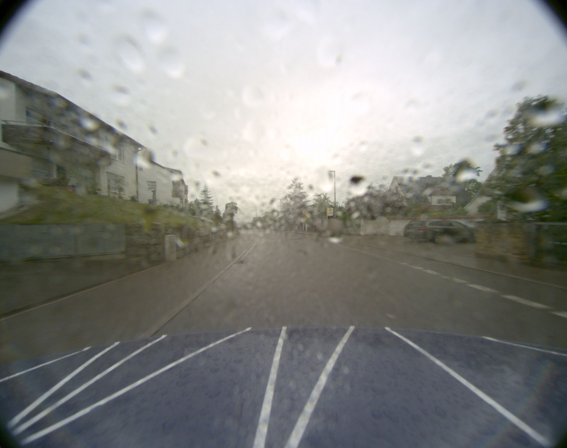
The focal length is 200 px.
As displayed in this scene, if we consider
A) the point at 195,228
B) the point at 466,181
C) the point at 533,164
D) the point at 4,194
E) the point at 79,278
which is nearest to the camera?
the point at 79,278

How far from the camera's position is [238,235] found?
29945mm

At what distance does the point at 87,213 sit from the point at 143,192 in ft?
85.1

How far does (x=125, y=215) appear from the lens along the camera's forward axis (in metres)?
9.93

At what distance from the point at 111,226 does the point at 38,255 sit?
1944 millimetres

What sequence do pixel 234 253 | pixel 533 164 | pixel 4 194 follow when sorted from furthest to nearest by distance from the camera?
pixel 234 253, pixel 4 194, pixel 533 164

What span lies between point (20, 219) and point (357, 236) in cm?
2029

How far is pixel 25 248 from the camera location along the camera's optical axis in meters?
5.98

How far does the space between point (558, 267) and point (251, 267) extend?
30.5ft

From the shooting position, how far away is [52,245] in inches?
246

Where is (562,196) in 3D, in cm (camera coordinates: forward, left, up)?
(578, -817, 80)

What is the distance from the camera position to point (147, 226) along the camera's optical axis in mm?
7851

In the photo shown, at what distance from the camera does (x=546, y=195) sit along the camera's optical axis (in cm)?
650

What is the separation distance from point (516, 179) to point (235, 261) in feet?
35.5

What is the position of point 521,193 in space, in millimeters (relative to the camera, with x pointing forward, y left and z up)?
(6217, -7482, 968)

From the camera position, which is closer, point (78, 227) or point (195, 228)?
point (78, 227)

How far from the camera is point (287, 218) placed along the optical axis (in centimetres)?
5462

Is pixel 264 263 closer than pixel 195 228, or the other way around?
pixel 264 263

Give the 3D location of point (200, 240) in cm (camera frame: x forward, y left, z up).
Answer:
(1201, 497, -101)

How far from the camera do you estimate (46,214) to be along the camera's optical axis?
24.1 ft

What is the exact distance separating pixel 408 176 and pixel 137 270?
4196 cm

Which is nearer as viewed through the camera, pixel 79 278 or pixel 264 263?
pixel 79 278

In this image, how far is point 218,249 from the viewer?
43.0 feet
